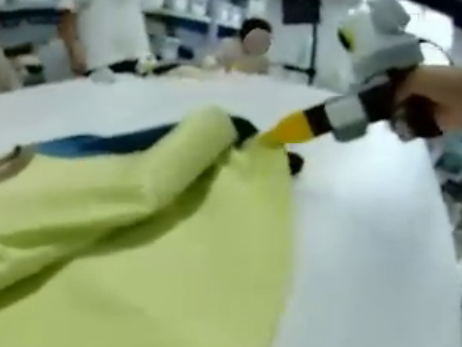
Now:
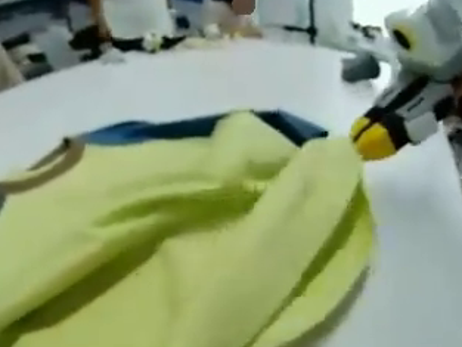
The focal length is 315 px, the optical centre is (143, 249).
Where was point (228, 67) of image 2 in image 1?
[215, 95]
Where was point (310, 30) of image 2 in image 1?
[309, 71]
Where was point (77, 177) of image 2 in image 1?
[15, 186]
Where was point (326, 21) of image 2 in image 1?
[328, 64]
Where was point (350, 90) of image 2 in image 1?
hidden
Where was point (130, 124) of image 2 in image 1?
[82, 138]
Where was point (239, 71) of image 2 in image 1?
[225, 100]
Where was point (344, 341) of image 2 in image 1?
out of view
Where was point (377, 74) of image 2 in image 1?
hidden
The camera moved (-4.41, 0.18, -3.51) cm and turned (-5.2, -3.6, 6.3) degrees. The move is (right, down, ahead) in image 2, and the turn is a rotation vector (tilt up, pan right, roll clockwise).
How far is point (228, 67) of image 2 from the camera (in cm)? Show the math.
In image 1: (215, 95)
Lens distortion: too large to triangulate
Estimated depth ~ 72.5 cm
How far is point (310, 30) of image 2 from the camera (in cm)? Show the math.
In image 1: (309, 71)
Lens distortion: too large to triangulate
Estimated depth ~ 151.6 cm
